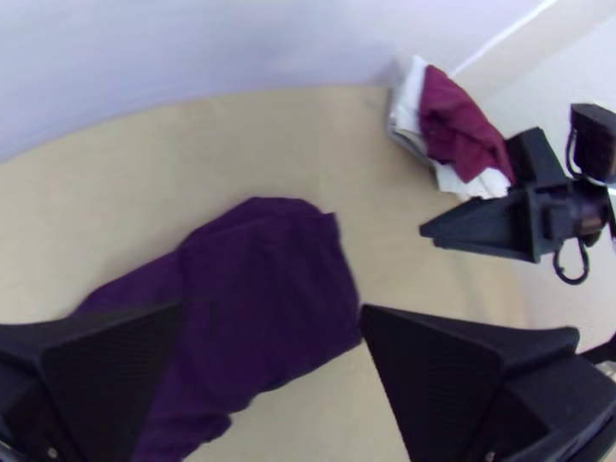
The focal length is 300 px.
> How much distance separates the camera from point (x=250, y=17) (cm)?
32.3
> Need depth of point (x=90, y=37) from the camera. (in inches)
8.2
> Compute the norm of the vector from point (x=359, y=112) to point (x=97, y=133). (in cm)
39.6
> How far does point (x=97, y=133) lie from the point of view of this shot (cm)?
25.7
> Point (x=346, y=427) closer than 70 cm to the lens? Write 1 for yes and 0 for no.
1
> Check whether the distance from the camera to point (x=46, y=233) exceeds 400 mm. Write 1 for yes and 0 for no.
0
